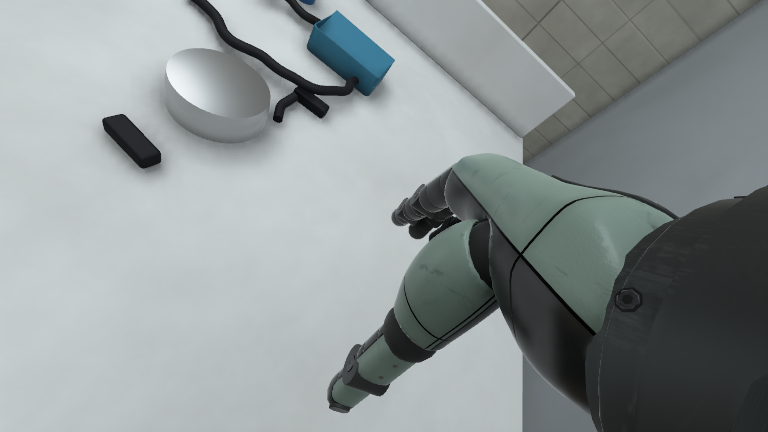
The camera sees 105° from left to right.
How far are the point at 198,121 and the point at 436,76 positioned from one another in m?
0.668

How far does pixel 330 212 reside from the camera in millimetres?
422

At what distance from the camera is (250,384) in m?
0.280

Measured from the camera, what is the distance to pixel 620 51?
3.513ft

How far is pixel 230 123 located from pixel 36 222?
0.637ft

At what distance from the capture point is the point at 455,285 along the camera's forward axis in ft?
0.287

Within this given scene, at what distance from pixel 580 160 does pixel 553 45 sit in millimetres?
446

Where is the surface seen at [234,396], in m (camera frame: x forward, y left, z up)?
(0.270, 0.136, -0.164)

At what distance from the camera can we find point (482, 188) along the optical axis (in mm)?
100

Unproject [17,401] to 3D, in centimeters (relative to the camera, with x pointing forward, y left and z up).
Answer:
(20.6, 25.5, -12.9)

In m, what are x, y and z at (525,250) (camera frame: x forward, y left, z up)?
(0.067, -0.032, -0.008)

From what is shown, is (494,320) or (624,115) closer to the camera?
(494,320)

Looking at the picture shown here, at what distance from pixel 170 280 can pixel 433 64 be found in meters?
0.842

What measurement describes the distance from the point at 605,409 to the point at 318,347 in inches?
12.70

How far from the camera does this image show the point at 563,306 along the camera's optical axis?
5.6cm

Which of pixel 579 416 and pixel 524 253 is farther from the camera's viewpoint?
pixel 579 416

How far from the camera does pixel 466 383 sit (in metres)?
0.407

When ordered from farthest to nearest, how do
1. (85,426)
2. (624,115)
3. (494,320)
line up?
(624,115), (494,320), (85,426)

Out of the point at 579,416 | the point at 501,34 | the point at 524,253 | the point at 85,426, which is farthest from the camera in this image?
the point at 501,34

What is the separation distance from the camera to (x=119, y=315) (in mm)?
255

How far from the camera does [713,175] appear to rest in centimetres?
70.7

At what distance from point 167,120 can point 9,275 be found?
0.209m

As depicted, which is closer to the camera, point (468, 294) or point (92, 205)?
point (468, 294)
